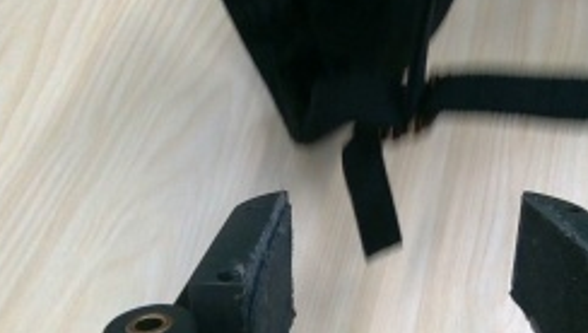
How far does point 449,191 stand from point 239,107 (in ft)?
0.411

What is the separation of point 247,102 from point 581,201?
0.190 metres

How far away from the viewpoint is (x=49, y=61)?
0.332m

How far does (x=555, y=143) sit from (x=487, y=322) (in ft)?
0.368

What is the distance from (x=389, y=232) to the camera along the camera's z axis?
18.0 cm

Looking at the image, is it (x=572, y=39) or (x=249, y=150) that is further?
(x=572, y=39)

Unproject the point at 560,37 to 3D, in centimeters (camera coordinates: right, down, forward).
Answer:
(16.8, -8.2, 31.6)

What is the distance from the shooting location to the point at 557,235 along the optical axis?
3.15 inches

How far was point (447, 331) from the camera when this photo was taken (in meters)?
0.227

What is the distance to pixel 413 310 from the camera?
234 millimetres

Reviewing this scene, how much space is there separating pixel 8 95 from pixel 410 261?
243 mm

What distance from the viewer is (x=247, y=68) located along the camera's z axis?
1.045 ft

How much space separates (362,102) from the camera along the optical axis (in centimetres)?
17.0

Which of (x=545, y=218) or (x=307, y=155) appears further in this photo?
(x=307, y=155)

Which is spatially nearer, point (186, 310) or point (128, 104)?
point (186, 310)

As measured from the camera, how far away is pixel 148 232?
0.265m

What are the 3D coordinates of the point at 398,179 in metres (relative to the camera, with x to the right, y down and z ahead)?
(0.055, 0.007, 0.271)
